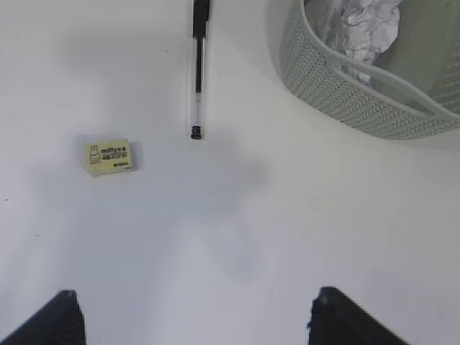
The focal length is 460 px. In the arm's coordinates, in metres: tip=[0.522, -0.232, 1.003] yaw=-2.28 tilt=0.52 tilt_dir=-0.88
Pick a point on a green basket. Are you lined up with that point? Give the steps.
Green basket: pixel (394, 111)
Where the gripper would land: (161, 267)
Error right in the picture ≈ 0.147 m
Error up in the picture ≈ 0.102 m
Picture right, in the arm's axes = (cos(yaw), sin(yaw)) = (cos(-2.28), sin(-2.28)) = (-0.651, -0.759)
Picture up, in the arm's axes = (-sin(yaw), cos(yaw)) = (0.759, -0.651)
Move = error right × picture right + error up × picture up = 0.147 × (-0.651, -0.759) + 0.102 × (0.759, -0.651) = (-0.018, -0.178) m
Goal = tip + move = (0.522, -0.232) + (-0.018, -0.178) = (0.504, -0.410) m
Distance to move = √((-0.018)² + (-0.178)²) = 0.179 m
Lined up (within 0.02 m)? 0.179 ≥ 0.02, so no
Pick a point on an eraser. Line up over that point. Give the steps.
Eraser: pixel (108, 158)
Where the gripper would land: (161, 267)
Error right in the picture ≈ -0.039 m
Error up in the picture ≈ 0.079 m
Picture right, in the arm's axes = (cos(yaw), sin(yaw)) = (cos(-2.28), sin(-2.28)) = (-0.651, -0.759)
Picture up, in the arm's axes = (-sin(yaw), cos(yaw)) = (0.759, -0.651)
Move = error right × picture right + error up × picture up = -0.039 × (-0.651, -0.759) + 0.079 × (0.759, -0.651) = (0.085, -0.022) m
Goal = tip + move = (0.522, -0.232) + (0.085, -0.022) = (0.607, -0.254) m
Distance to move = √(0.085² + (-0.022)²) = 0.088 m
Lined up before moving (within 0.02 m)? 0.088 ≥ 0.02, so no
